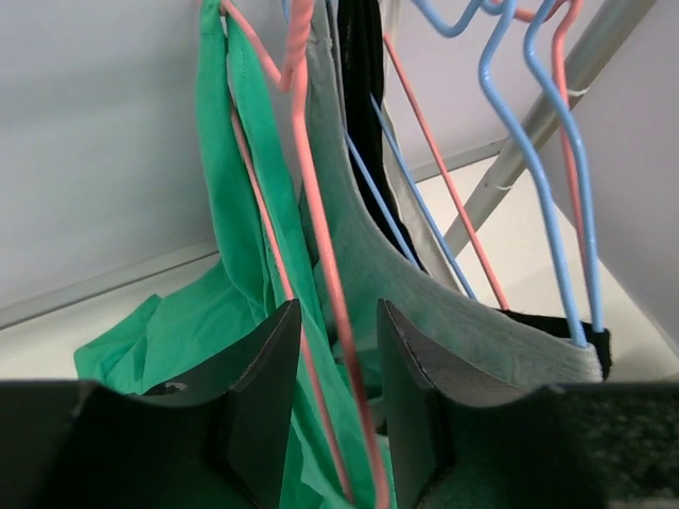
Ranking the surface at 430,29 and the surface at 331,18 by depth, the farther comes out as the surface at 430,29.
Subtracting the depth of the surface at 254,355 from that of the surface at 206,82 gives 6.2 inches.
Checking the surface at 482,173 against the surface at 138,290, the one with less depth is the surface at 138,290.
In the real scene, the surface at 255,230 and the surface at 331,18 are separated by 6.1 inches, point to point.
